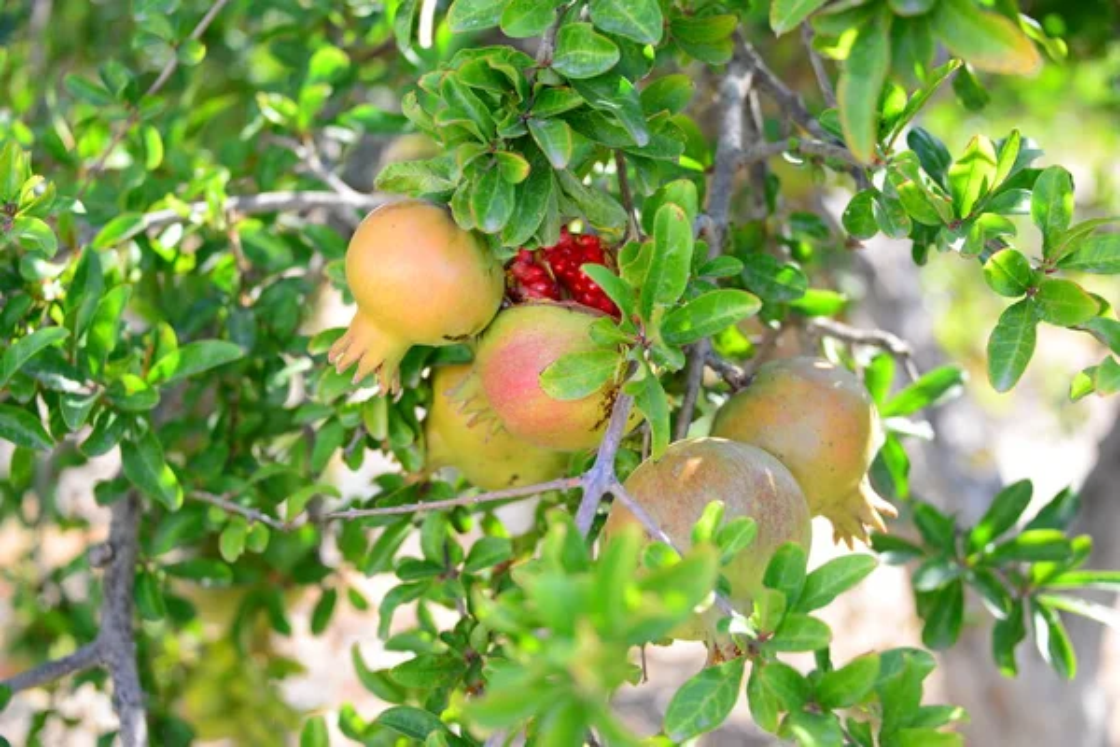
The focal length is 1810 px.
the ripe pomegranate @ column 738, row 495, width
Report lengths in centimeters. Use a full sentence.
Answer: A gripper closing on the ripe pomegranate @ column 738, row 495 needs an opening of about 7.9 cm.
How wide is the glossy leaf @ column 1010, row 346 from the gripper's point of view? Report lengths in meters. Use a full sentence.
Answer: From the image, the width of the glossy leaf @ column 1010, row 346 is estimated at 0.020 m.
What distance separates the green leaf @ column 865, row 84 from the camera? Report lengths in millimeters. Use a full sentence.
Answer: In this image, the depth of the green leaf @ column 865, row 84 is roughly 640 mm.
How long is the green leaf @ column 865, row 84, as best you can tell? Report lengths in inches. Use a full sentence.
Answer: Physically, the green leaf @ column 865, row 84 is about 2.0 in in length.
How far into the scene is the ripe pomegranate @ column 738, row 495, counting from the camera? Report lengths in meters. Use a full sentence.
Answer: Seen from the camera, the ripe pomegranate @ column 738, row 495 lies at a depth of 0.757 m.
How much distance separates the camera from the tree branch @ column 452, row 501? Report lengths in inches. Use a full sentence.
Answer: The tree branch @ column 452, row 501 lies at roughly 29.4 in from the camera.
